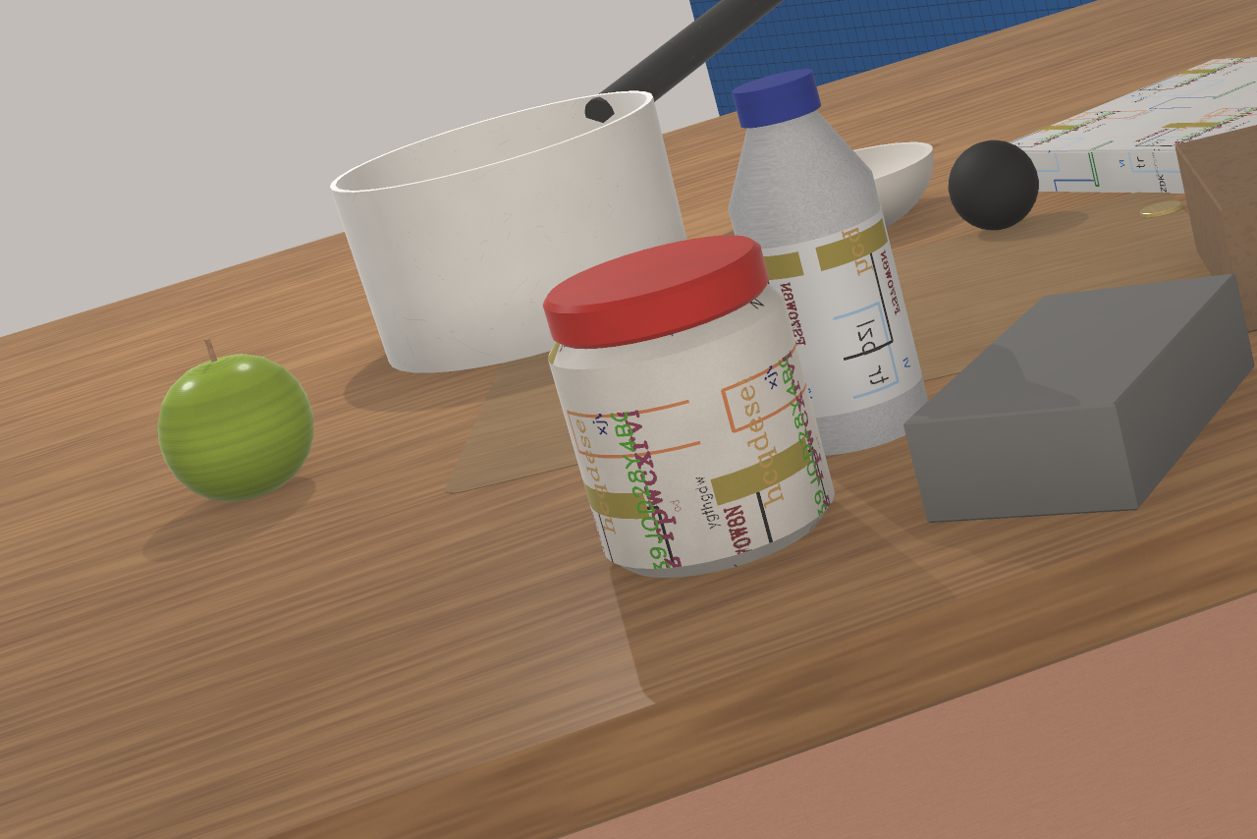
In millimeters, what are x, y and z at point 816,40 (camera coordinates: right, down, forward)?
(480, -966, 5972)

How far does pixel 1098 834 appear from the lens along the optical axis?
6.781ft

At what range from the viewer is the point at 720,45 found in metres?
1.301

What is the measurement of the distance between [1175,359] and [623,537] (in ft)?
0.620

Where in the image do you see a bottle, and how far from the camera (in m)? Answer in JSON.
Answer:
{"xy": [827, 262], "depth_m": 0.833}

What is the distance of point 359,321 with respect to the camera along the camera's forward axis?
133.0cm

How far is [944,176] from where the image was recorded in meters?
1.279

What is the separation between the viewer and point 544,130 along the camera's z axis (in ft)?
4.148

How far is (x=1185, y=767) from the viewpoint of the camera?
7.028ft

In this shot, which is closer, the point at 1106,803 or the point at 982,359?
the point at 982,359

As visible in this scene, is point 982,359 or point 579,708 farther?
point 982,359

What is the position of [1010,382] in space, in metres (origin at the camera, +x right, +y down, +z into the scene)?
(0.124, -0.012, 0.759)

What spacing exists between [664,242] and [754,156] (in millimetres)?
324

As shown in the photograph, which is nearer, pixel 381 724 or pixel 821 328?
pixel 381 724

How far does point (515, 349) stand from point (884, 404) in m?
0.321

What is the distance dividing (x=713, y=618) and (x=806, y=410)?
87 mm

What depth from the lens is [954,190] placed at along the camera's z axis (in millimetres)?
1110

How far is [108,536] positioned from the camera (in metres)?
1.022

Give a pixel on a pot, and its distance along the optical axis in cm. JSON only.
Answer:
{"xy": [521, 214], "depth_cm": 111.3}
